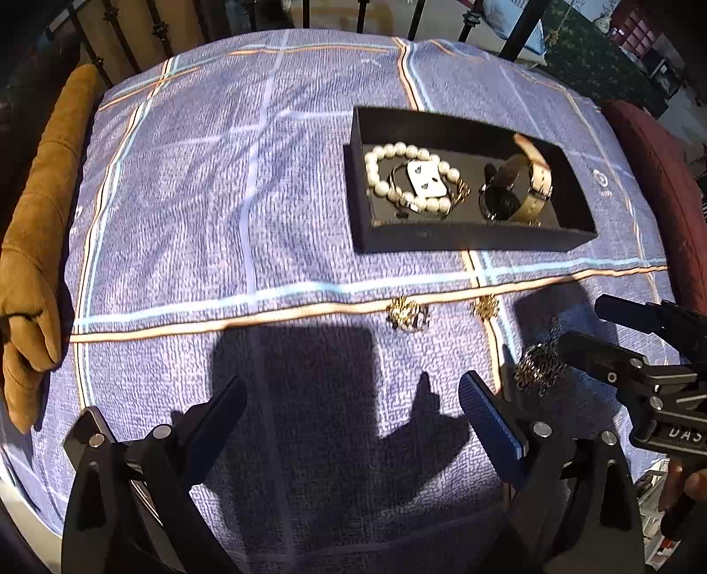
Can you tell how far the black jewelry box at 467,144 is from the camera? Answer in inches. Roughly is fine.
Answer:
7 inches
How far does the black jewelry box at 467,144 sit from the small gold brooch at 406,315? Answer in inches. Roughly is fine.
Answer:
6 inches
Give me the depth of the small gold brooch at 406,315. Answer in inches. Roughly is fine.
Answer:
6 inches
